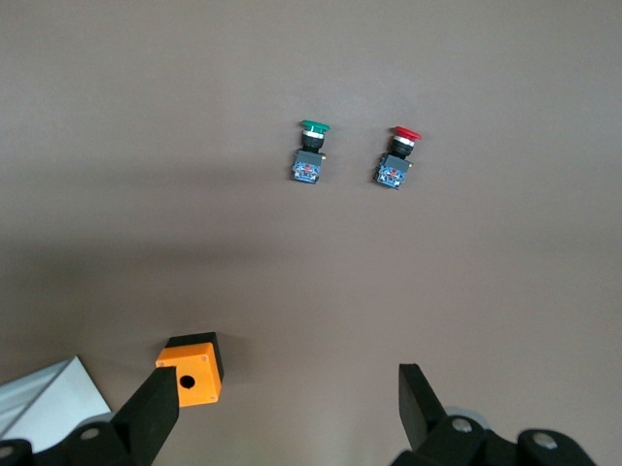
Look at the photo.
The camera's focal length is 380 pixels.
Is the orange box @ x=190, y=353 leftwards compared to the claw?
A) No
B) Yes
B
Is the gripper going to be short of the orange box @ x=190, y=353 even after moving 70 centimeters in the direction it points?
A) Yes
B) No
B
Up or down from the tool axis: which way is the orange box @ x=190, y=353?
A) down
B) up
A
